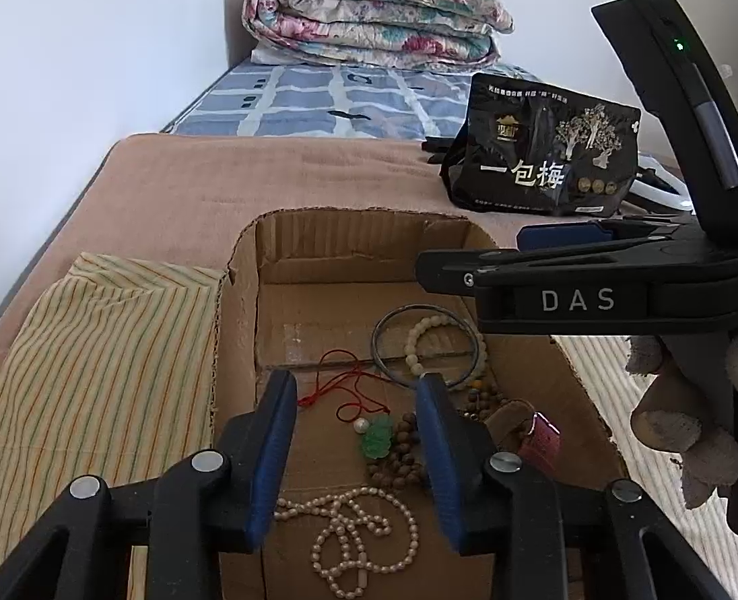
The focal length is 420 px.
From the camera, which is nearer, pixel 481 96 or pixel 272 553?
pixel 272 553

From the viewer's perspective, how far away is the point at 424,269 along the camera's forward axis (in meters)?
0.18

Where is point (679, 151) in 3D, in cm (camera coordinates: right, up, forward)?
(9.0, 4.1, 8.9)

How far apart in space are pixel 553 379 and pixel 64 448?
0.28m

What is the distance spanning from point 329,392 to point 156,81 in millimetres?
609

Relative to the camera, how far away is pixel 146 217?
1.184ft

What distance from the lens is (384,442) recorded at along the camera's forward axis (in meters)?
0.21

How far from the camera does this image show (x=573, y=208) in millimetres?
440

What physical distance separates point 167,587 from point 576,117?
0.49m

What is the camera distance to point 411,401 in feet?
0.80

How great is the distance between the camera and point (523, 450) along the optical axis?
0.16 m

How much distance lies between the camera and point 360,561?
0.16 m

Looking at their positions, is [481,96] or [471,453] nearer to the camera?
[471,453]

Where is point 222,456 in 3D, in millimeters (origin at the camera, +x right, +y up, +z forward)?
(-31, -33, 80)

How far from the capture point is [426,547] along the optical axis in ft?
0.58

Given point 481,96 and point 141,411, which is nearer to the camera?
point 141,411

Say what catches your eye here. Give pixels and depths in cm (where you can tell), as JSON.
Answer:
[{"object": "black snack bag", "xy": [547, 149], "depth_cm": 40.2}, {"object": "pale bead bracelet", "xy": [411, 336]}, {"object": "open cardboard box", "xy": [244, 284], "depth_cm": 25.2}, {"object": "green pendant", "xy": [376, 438], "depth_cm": 21.6}, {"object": "folded floral quilt", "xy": [372, 11], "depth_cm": 89.8}, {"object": "white pearl necklace", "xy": [362, 563]}]

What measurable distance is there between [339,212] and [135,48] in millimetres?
472
